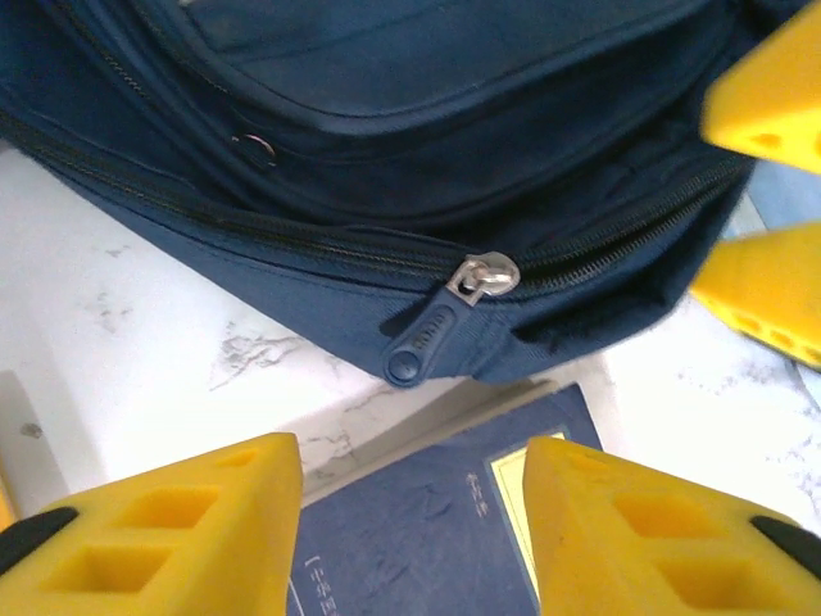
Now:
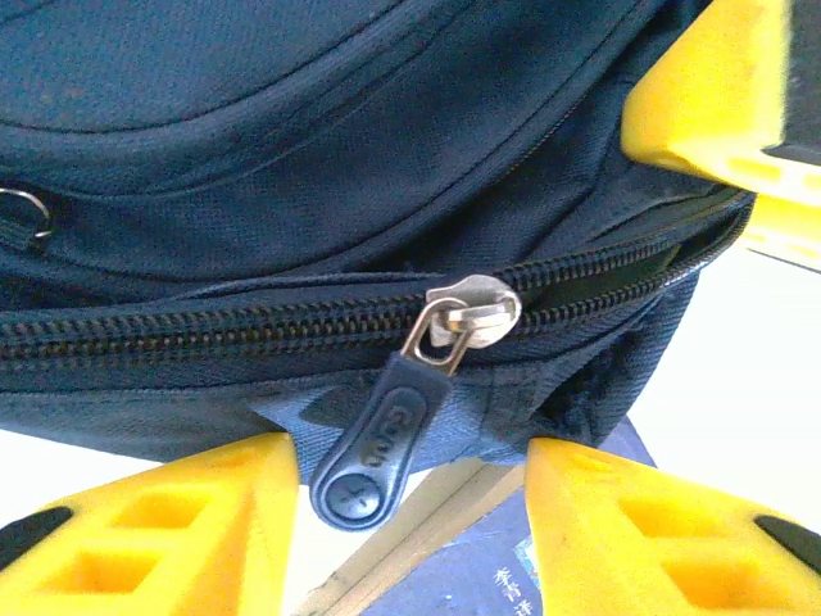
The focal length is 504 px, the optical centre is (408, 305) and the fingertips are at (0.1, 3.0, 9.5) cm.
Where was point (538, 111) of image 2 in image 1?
[563, 162]
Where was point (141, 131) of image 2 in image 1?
[341, 118]
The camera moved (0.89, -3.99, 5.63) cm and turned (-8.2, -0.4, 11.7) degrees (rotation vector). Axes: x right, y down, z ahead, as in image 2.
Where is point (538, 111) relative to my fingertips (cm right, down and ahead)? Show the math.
In image 1: (563, 162)
Lens distortion: small
Corrected for the turn = (563, 162) rotated by (8.2, 0.4, -11.7) degrees = (534, 49)
Parallax in y = 49 - 111 = -62 px
Pixels from centre = 49 - 305 = -256 px
Depth = (focal length * move down - pixels from centre * move ahead) / parallax = (504 * (-3.99) - (-256) * 5.63) / (-62) = (-2010.96 - (-1441.28)) / (-62) = -569.68 / (-62) = 9.2 cm
Right of the camera = (x - centre x) * depth / focal length = (538 - 408) * 9.2 / 504 = 2.4 cm
Down from the camera = (y - centre y) * depth / focal length = (111 - 305) * 9.2 / 504 = -3.5 cm
From the fingertips = (right, down, depth) - fingertips = (2.4, -3.5, 9.2) - (0.1, 3.0, 9.5) = (2.3, -6.5, -0.3) cm
Between the fingers? no
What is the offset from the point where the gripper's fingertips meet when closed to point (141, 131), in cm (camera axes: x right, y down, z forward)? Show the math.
In image 1: (341, 118)
Lens distortion: small
Corrected for the turn = (341, 118) rotated by (8.2, 0.4, -11.7) degrees = (294, 50)
Parallax in x = 294 - 141 = 153 px
Pixels from centre = 294 - 408 = -114 px
Depth = (focal length * move right - pixels from centre * move ahead) / parallax = (504 * 0.89 - (-114) * 5.63) / 153 = (448.56 - (-641.82)) / 153 = 1090.38 / 153 = 7.1 cm
Right of the camera = (x - centre x) * depth / focal length = (141 - 408) * 7.1 / 504 = -3.8 cm
Down from the camera = (y - centre y) * depth / focal length = (131 - 305) * 7.1 / 504 = -2.5 cm
From the fingertips = (right, down, depth) - fingertips = (-3.8, -2.5, 7.1) - (0.1, 3.0, 9.5) = (-3.9, -5.5, -2.4) cm
Between the fingers? no
